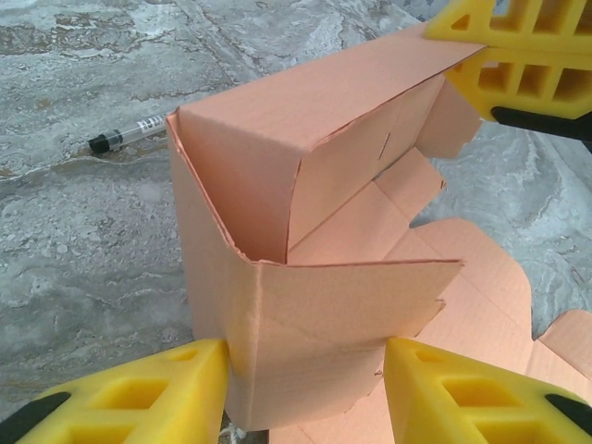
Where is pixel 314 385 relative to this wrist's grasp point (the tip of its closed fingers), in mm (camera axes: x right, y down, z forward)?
(3, 12, 12)

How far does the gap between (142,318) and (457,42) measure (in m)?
0.160

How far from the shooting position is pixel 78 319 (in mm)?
139

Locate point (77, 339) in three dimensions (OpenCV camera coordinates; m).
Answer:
(-0.084, 0.044, 0.135)

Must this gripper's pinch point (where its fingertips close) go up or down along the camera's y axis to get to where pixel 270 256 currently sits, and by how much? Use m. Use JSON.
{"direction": "up", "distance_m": 0.027}

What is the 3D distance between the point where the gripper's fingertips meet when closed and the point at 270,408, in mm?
28

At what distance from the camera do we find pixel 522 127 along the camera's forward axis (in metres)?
0.130

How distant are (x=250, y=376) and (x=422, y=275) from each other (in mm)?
48

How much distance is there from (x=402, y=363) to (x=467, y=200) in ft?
0.825

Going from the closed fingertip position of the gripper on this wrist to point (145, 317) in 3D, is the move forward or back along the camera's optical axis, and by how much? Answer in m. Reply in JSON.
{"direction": "forward", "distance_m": 0.056}

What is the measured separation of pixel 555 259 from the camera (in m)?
0.299

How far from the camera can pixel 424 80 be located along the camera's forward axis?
0.096 m

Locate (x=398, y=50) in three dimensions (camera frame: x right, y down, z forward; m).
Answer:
(0.032, -0.056, 0.118)

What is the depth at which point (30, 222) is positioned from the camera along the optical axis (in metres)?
0.152

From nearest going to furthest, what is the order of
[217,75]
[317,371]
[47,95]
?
[317,371], [47,95], [217,75]

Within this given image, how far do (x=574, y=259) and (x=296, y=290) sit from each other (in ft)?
1.120

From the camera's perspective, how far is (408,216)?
25.2 centimetres

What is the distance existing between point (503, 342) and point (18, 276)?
25.5 cm

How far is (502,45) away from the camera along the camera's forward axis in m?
0.119

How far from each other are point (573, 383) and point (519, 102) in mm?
199

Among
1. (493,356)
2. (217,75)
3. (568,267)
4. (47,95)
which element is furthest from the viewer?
(568,267)

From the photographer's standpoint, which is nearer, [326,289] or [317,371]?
[326,289]

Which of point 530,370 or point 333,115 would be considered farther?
point 530,370

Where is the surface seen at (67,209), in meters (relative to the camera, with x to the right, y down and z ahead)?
(-0.105, -0.006, 0.162)

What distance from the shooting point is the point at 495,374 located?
0.070 metres

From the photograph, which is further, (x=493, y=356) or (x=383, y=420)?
(x=493, y=356)

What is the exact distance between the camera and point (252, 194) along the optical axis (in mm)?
76
